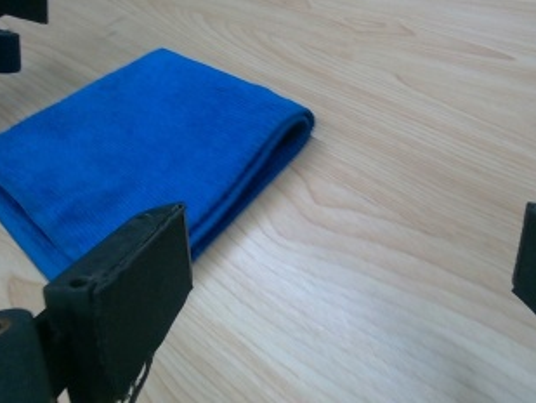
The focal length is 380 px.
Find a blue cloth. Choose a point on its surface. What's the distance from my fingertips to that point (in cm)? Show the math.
Where the fingertips would meet: at (349, 216), depth ≈ 11.2 cm
Blue cloth: at (170, 134), depth ≈ 21.6 cm
Ahead = object depth − fingertip depth = 21.6 − 11.2 = 10.4 cm
Right of the fingertips ≈ -9.5 cm
Down from the fingertips ≈ -4.1 cm
Distance = √(ahead² + right² + down²) = √(10.4² + (-9.5)² + (-4.1)²) = 14.7 cm
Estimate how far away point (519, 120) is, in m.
0.21
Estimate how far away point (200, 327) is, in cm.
16.0
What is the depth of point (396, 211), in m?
0.18
